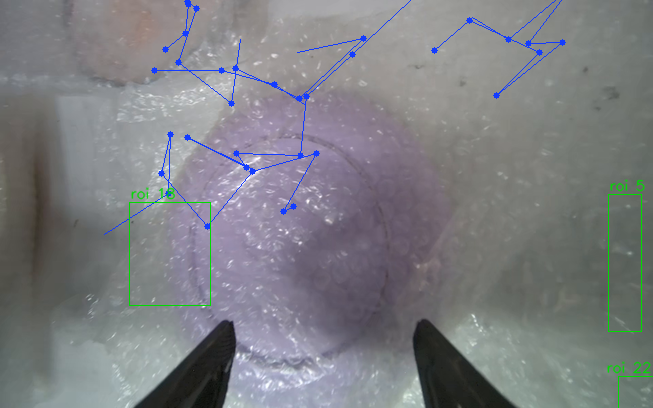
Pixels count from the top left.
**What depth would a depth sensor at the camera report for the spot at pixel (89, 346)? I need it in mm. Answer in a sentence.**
The distance from the camera to the spot at pixel (89, 346) is 196 millimeters.

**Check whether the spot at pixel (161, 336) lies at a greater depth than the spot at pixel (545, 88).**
Yep.

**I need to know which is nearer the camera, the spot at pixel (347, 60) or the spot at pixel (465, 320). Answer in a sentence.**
In the depth comparison of the spot at pixel (347, 60) and the spot at pixel (465, 320), the closer one is the spot at pixel (465, 320).

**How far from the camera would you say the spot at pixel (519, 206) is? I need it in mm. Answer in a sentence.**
The camera sees the spot at pixel (519, 206) at a depth of 134 millimeters.

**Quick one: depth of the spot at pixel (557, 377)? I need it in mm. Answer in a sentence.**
From the lens, the spot at pixel (557, 377) is about 125 millimeters away.

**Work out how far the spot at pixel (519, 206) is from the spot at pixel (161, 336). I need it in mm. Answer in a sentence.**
The vector from the spot at pixel (519, 206) to the spot at pixel (161, 336) has a length of 267 millimeters.

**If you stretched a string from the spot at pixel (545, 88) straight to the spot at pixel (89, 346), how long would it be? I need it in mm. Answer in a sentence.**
The direct distance between the spot at pixel (545, 88) and the spot at pixel (89, 346) works out to 383 millimeters.

